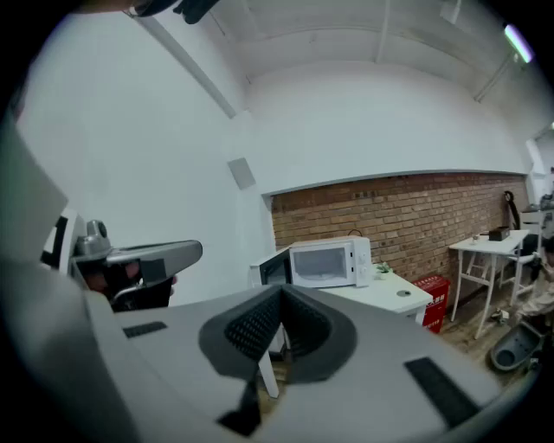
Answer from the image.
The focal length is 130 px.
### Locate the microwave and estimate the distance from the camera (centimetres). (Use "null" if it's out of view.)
(325, 261), 89.1 cm

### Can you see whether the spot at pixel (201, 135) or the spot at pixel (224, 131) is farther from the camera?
the spot at pixel (224, 131)

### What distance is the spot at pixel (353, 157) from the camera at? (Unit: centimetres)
approx. 83.6 cm

